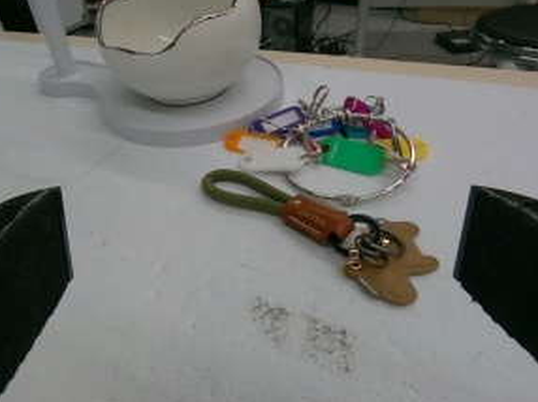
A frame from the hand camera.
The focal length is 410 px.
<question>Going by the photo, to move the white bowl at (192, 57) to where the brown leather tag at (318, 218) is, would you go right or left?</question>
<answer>Right.</answer>
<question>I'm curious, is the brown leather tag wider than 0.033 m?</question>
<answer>No.</answer>
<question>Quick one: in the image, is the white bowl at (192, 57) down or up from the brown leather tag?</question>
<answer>Up.</answer>
